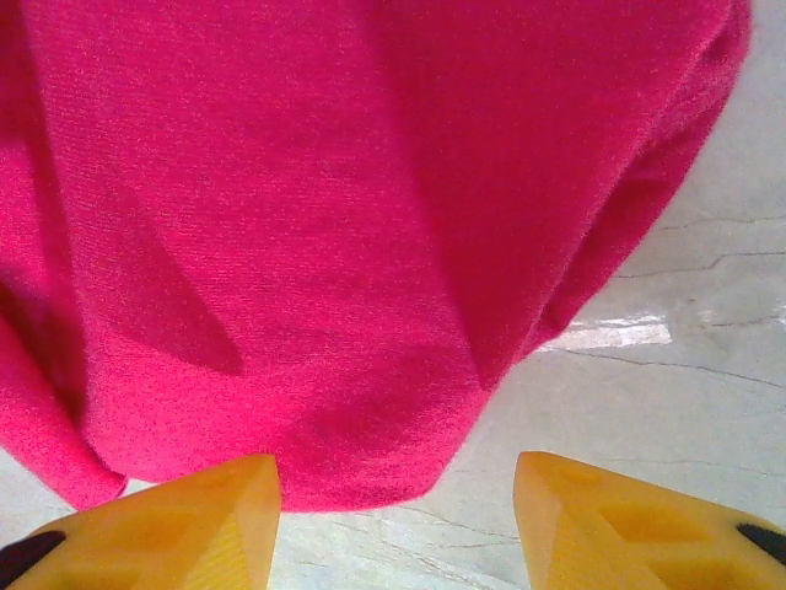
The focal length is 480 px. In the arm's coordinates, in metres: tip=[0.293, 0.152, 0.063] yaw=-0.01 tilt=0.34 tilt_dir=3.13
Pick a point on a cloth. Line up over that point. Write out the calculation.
Cloth: pixel (296, 221)
Where the gripper would land: (441, 373)
Offset right in the picture ≈ -0.035 m
Offset up in the picture ≈ 0.039 m
Picture right, in the arm's axes = (cos(yaw), sin(yaw)) = (cos(-0.01), sin(-0.01)) = (1.000, -0.010)
Picture up, in the arm's axes = (-sin(yaw), cos(yaw)) = (0.010, 1.000)
Move = offset right * picture right + offset up * picture up = -0.035 * (1.000, -0.010) + 0.039 * (0.010, 1.000) = (-0.035, 0.039) m
New position = tip + move = (0.293, 0.152) + (-0.035, 0.039) = (0.258, 0.191) m
Length of the move = sqrt((-0.035)^2 + 0.039^2) = 0.052 m
Lined up before moving (within 0.02 m)? 0.052 >= 0.02, so no
